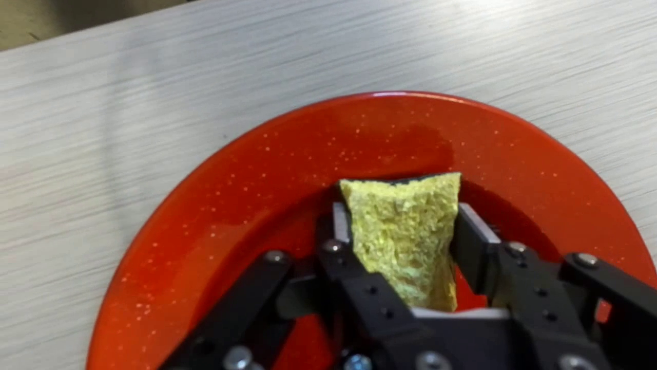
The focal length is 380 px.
sensor-to-yellow-green sponge at pixel (402, 241) distance:
0.153 meters.
depth of the spot at (586, 87):
0.186 meters.
depth reading for the spot at (380, 146):
0.155 meters.
the spot at (362, 315) depth estimate:
0.090 meters.
camera-nearest of the spot at (54, 89) and the spot at (554, 33):
The spot at (54, 89).
the spot at (595, 225) depth estimate:
0.166 meters.
